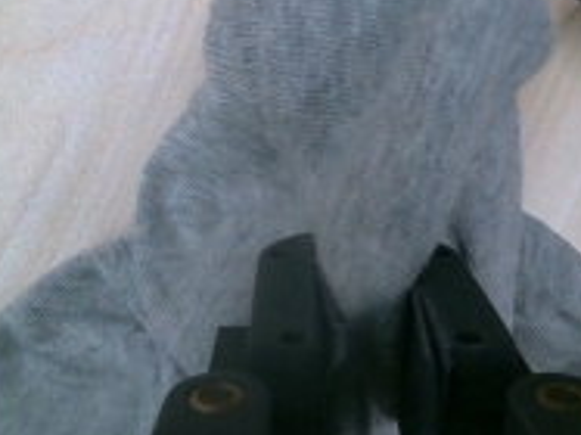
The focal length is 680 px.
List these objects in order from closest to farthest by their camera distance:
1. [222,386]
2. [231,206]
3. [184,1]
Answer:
[222,386]
[231,206]
[184,1]

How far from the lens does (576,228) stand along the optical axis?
182 mm

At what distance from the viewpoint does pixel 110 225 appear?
0.521ft

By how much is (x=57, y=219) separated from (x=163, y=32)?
0.165 ft

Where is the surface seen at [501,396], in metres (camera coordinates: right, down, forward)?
(0.024, 0.020, 0.076)

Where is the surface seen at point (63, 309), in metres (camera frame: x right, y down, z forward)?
(-0.047, 0.019, 0.139)

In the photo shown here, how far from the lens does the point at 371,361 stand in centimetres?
9.4

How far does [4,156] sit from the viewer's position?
15.5cm

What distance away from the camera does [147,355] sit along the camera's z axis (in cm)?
14.3

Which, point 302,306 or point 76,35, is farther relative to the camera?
point 76,35

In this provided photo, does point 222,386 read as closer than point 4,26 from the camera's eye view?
Yes

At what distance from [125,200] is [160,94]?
0.03 meters

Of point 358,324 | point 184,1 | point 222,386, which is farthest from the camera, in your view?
point 184,1

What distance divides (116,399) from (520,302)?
0.290 ft

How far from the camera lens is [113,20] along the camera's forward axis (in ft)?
0.52

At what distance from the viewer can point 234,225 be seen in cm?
14.0

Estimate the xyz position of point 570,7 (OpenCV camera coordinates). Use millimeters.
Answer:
(74, -56, 181)

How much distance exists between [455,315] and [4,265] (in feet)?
0.36

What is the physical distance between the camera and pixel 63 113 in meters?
0.16

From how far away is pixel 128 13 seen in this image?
16.0cm

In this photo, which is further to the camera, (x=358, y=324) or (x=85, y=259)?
(x=85, y=259)

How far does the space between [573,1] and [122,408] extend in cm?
15.3

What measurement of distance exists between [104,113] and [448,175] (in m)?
0.09
